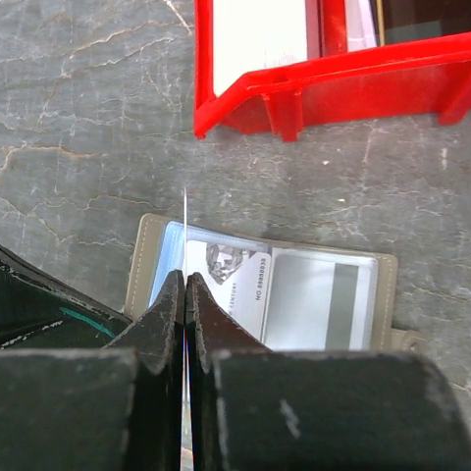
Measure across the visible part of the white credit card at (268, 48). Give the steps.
Real span ~ 5.0 cm
Edges: (213, 48), (307, 48)
Apparent span = 307 - 213 = 94 px
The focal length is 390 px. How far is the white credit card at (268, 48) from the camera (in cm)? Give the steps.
Depth = focal length * real span / apparent span = 390 * 5.0 / 94 = 20.7 cm
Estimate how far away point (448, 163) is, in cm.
22.1
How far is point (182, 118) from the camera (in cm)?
27.6
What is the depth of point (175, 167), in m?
0.272
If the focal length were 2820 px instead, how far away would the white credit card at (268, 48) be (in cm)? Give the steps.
Depth = focal length * real span / apparent span = 2820 * 5.0 / 94 = 150.0 cm
